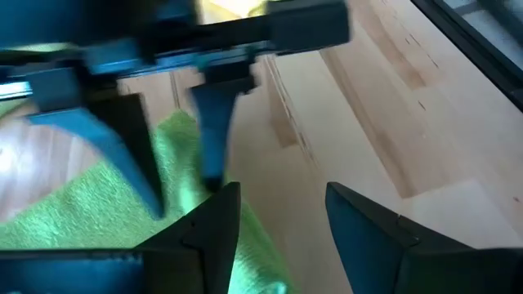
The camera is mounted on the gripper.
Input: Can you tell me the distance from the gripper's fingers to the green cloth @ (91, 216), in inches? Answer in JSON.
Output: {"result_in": 5.9}
